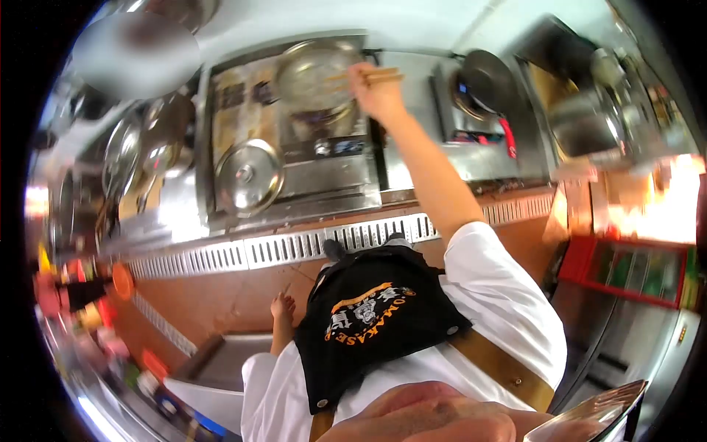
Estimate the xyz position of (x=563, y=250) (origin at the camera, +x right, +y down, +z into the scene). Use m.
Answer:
(2.030, 0.268, 1.727)

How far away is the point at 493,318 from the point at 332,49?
0.785m

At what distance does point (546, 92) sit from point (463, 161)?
25.64 inches

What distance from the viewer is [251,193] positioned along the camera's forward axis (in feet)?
2.504

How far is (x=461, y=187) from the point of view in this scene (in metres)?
0.372

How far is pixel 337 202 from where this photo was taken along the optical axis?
37.81 inches

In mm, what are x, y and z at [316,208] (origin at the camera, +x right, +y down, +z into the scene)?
(-236, -69, 955)

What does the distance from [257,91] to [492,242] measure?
768mm

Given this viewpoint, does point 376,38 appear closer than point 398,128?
No

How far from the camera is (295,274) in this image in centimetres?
136.7

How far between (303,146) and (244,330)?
1.393 metres

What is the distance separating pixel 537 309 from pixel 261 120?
1.015 metres

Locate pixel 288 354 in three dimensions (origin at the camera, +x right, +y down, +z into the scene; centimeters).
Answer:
(-13.9, 21.6, 31.3)

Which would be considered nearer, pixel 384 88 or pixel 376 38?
pixel 384 88

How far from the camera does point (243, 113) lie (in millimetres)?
755

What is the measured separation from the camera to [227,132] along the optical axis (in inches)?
29.14

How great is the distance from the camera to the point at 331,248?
1.460 m

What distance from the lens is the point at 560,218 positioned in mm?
1744

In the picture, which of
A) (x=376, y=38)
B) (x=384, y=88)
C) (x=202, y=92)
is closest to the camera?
(x=384, y=88)

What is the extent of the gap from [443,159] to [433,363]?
31.2 centimetres

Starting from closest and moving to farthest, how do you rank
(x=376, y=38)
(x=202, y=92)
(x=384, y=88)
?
1. (x=384, y=88)
2. (x=202, y=92)
3. (x=376, y=38)

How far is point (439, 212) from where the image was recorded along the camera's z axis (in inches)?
16.00

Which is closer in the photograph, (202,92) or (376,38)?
(202,92)
